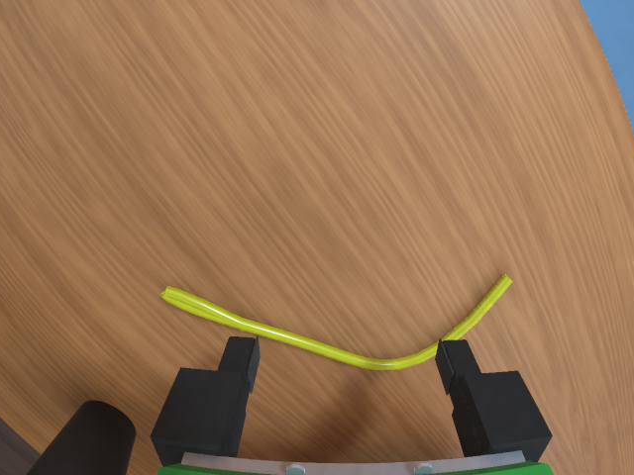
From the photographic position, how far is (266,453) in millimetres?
259

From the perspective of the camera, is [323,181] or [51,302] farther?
[51,302]

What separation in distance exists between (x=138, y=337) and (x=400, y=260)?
0.161 metres

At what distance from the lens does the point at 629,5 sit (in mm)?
658

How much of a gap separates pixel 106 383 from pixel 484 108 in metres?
0.285

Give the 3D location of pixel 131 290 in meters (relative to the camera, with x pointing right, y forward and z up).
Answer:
(-0.106, 0.209, -0.030)

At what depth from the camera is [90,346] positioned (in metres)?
0.225

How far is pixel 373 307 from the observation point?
0.213 m

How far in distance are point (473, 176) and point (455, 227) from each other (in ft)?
0.091

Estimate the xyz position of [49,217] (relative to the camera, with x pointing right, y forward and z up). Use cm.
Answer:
(-15.3, 19.3, 1.2)

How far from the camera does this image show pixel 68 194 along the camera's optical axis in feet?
0.618

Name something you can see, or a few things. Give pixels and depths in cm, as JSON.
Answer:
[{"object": "cup", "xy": [90, 443], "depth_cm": 20.3}]

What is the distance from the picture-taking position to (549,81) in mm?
168

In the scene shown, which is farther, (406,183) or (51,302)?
(51,302)

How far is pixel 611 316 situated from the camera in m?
0.221

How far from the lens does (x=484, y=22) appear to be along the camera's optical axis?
0.159 metres

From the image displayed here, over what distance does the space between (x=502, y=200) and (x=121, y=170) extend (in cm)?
19.6
